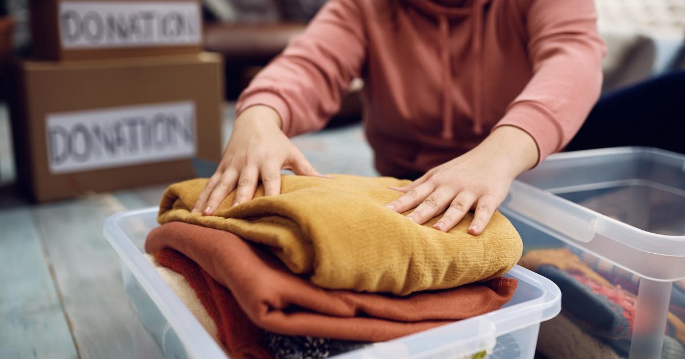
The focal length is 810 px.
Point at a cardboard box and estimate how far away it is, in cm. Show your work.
Position in the image: (114, 120)
Opposite edges: (13, 137), (219, 104)
Size in pixels = sqrt((219 - 13)**2 + (137 - 104)**2) = 209 px
Actual size ~ 44.4 cm
Depth = focal length * actual size / size in pixels = 810 * 44.4 / 209 = 172.1 cm
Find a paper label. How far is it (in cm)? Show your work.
Position in the image: (120, 136)
Opposite edges: (47, 144), (194, 127)
Size in pixels = sqrt((194 - 47)**2 + (144 - 127)**2) = 148 px
Actual size ~ 31.8 cm
Depth = focal length * actual size / size in pixels = 810 * 31.8 / 148 = 174.0 cm
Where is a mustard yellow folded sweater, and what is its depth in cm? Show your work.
Position in the image: (355, 235)
Opposite edges: (160, 202), (514, 263)
Size in pixels = sqrt((514 - 160)**2 + (263 - 202)**2) = 359 px
Actual size ~ 31.7 cm
Depth = focal length * actual size / size in pixels = 810 * 31.7 / 359 = 71.5 cm
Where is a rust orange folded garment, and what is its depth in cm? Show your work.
Position in the image: (312, 301)
Opposite edges: (145, 249), (499, 307)
Size in pixels = sqrt((499 - 145)**2 + (307 - 249)**2) = 359 px
Actual size ~ 31.2 cm
Depth = focal length * actual size / size in pixels = 810 * 31.2 / 359 = 70.4 cm
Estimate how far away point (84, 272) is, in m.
1.259
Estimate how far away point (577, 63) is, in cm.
98.6
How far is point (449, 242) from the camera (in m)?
0.739
